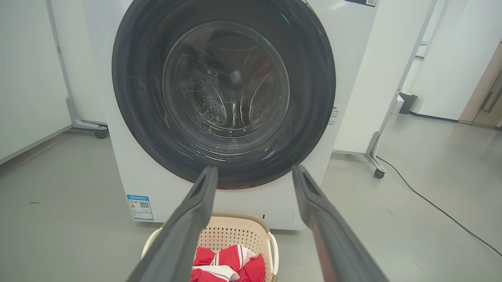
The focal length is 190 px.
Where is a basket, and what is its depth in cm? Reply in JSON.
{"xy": [230, 230], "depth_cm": 51.8}
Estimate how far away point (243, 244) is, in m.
0.512
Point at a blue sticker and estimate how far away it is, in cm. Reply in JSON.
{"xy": [140, 206], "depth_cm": 57.5}
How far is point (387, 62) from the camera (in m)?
0.899
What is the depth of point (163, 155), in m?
0.452
